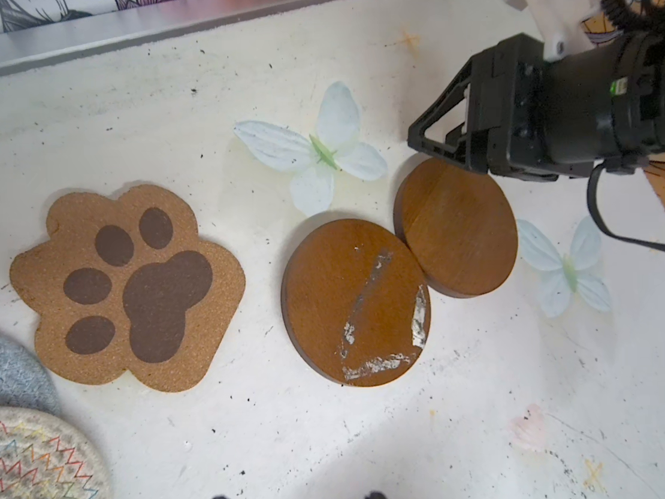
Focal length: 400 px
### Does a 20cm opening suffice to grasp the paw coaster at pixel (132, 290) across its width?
yes

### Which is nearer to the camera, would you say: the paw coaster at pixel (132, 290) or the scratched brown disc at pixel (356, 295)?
paw coaster

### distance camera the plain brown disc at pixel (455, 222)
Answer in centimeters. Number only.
31.6

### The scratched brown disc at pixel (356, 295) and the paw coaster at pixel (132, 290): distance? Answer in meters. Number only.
0.142

